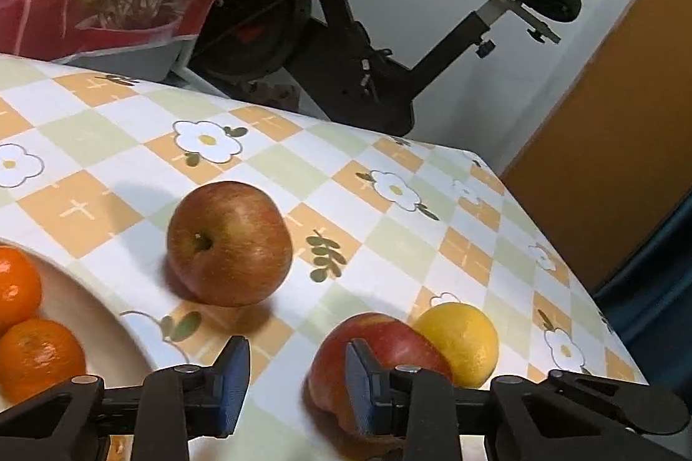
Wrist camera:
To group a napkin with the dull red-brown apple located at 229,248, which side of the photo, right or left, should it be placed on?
left
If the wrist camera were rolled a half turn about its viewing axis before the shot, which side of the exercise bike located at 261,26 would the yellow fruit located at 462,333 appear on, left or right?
left
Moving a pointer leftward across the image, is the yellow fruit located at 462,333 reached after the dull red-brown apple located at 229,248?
no
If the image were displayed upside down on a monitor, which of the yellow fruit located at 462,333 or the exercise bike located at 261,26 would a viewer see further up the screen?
the yellow fruit
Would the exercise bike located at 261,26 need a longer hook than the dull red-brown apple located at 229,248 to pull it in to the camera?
yes
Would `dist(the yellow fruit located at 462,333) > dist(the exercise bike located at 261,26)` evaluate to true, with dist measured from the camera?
no
